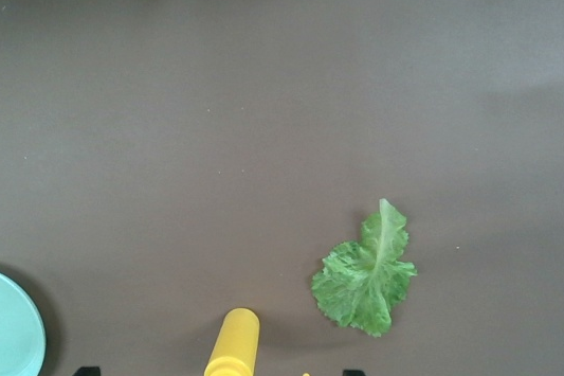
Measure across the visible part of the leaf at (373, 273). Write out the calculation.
Real size ≈ 14.0 cm
Opposite edges: (332, 320), (408, 235)
Size in pixels = √((408 − 332)² + (320 − 235)²) = 114 px
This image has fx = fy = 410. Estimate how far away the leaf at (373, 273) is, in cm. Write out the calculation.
Distance from the camera = focal length × real size / size in pixels = 410 × 14.0 / 114 = 50.4 cm
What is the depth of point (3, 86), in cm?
49.5
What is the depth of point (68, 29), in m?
0.479
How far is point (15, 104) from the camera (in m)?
0.498
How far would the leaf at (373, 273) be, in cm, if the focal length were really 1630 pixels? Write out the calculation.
Distance from the camera = focal length × real size / size in pixels = 1630 × 14.0 / 114 = 200.2 cm
